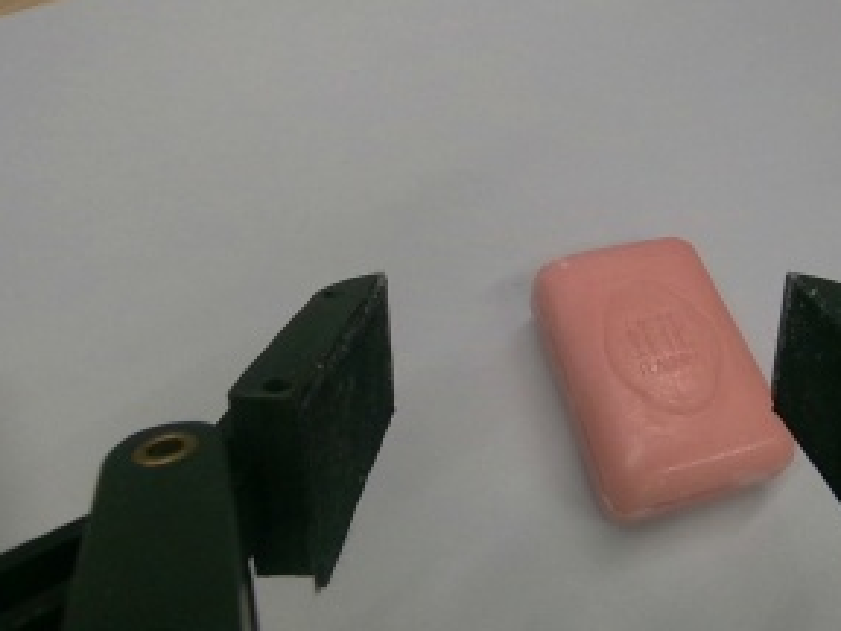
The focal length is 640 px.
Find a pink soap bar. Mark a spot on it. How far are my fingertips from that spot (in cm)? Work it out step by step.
Where the fingertips would meet: at (571, 322), depth ≈ 11.4 cm
Pink soap bar: at (687, 439), depth ≈ 16.0 cm
Ahead = object depth - fingertip depth = 16.0 - 11.4 = 4.6 cm
Right of the fingertips ≈ 3.4 cm
Down from the fingertips ≈ 3.3 cm
Distance = √(ahead² + right² + down²) = √(4.6² + 3.4² + 3.3²) = 6.6 cm
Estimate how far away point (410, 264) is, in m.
0.222
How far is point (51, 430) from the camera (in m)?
0.181
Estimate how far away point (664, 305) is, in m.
0.182
